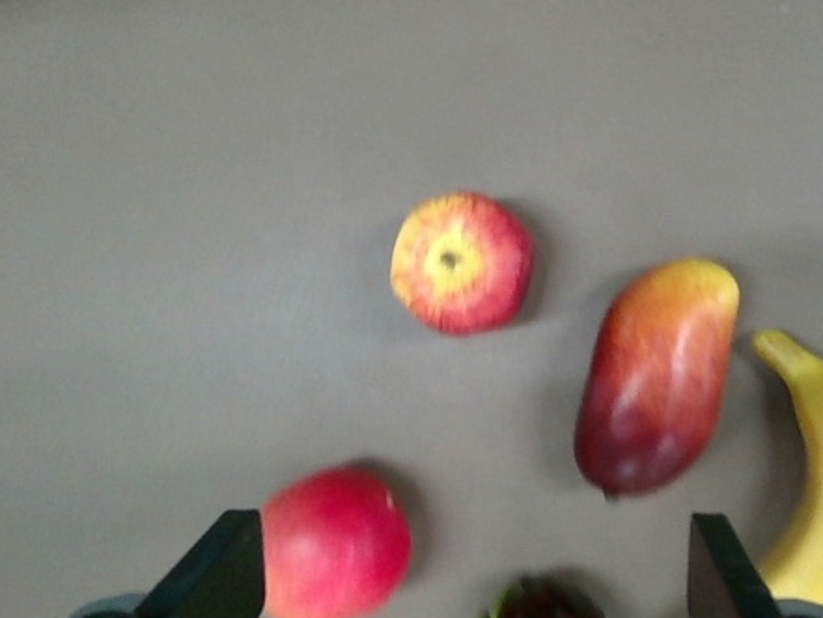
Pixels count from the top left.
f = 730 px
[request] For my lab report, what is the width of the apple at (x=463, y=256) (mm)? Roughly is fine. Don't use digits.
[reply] sixty-four millimetres
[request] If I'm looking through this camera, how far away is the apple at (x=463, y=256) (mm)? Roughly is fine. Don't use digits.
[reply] three hundred thirty-three millimetres
